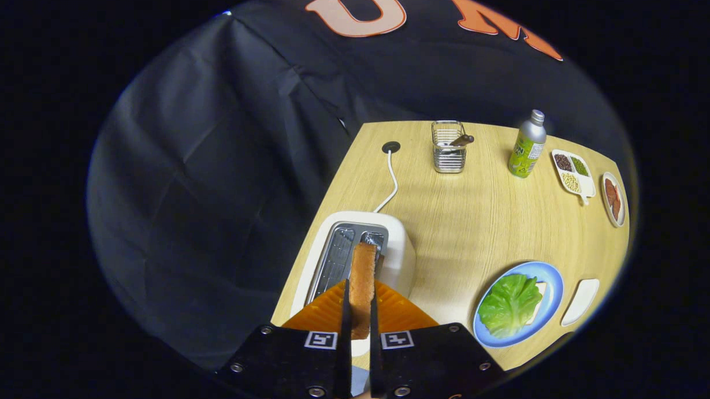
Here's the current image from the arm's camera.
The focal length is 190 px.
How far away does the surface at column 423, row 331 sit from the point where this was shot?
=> I'd say 6.1 centimeters.
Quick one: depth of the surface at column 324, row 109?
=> Its depth is about 80.5 centimeters.
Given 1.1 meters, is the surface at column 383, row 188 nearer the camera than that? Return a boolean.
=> true
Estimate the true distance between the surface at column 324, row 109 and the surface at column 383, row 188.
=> I get 61.3 centimeters.
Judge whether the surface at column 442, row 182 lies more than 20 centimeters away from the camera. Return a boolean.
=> true
